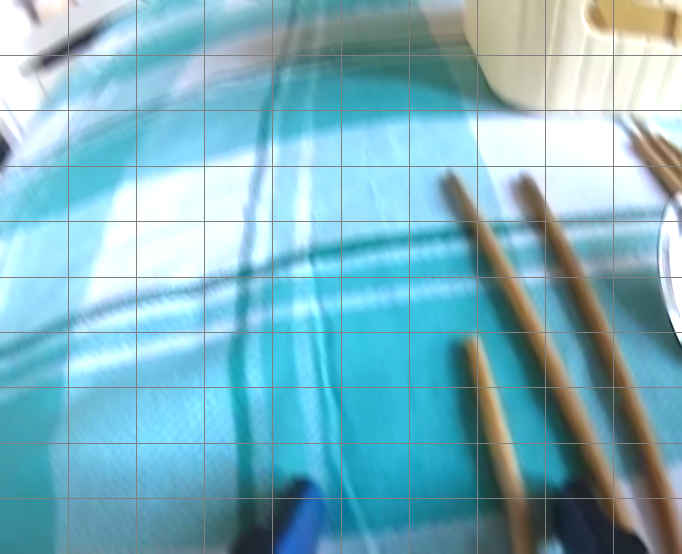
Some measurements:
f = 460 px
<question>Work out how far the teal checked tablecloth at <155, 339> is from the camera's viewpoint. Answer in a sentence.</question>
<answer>The depth at the teal checked tablecloth at <155, 339> is 163 mm.</answer>
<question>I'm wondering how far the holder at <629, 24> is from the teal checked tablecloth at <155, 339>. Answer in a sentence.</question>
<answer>The teal checked tablecloth at <155, 339> and the holder at <629, 24> are 235 mm apart.</answer>
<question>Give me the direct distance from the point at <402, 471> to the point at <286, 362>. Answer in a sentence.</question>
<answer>The distance separating the point at <402, 471> and the point at <286, 362> is roughly 51 mm.</answer>
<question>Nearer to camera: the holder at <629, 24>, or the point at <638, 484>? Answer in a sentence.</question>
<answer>Of the holder at <629, 24> and the point at <638, 484>, the lower depth value goes to the point at <638, 484>.</answer>
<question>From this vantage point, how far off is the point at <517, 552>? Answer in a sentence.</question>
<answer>The estimated depth of the point at <517, 552> from the camera is 97 mm.</answer>
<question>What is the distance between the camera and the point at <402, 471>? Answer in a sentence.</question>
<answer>The estimated depth of the point at <402, 471> from the camera is 118 mm.</answer>
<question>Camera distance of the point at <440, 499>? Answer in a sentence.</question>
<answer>The point at <440, 499> lies at roughly 111 mm from the camera.</answer>
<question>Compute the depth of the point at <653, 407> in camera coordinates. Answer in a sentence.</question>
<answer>The range from the camera to the point at <653, 407> is 112 mm.</answer>
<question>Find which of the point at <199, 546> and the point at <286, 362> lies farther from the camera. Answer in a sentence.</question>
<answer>Between the point at <286, 362> and the point at <199, 546>, the one that lies farther from the camera is the point at <286, 362>.</answer>
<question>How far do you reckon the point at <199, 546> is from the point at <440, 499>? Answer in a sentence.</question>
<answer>The distance of the point at <199, 546> from the point at <440, 499> is about 72 mm.</answer>
